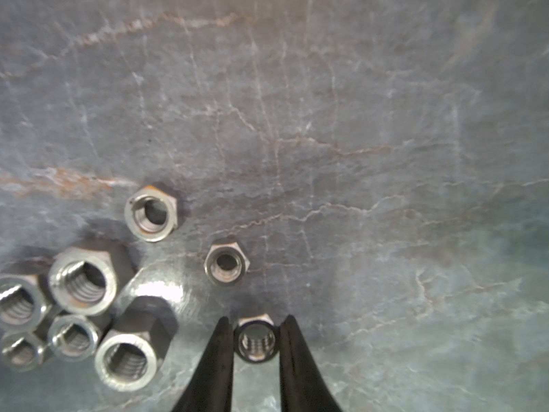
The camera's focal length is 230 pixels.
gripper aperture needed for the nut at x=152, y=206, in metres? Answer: 0.020m
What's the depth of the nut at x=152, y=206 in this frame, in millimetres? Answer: 90mm
